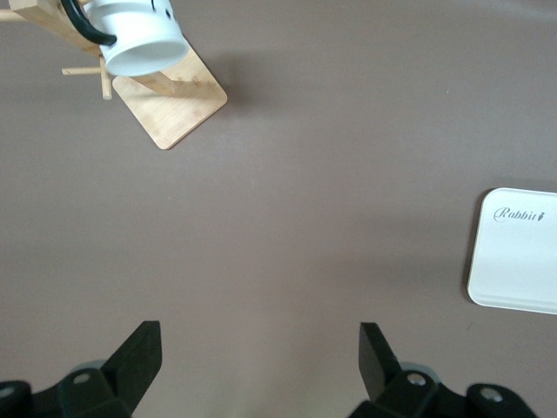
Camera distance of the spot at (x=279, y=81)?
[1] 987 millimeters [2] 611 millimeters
2
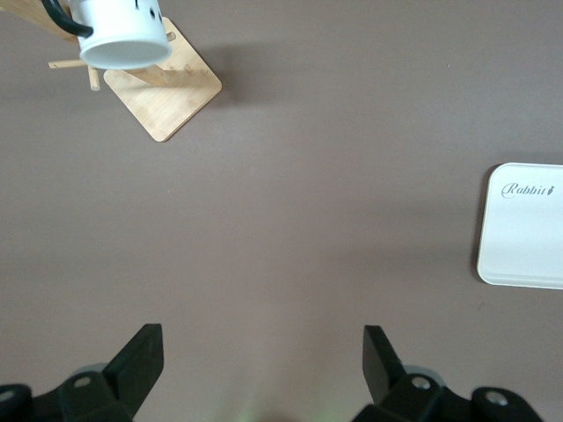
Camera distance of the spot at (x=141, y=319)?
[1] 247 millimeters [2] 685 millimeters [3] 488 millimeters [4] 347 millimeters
2
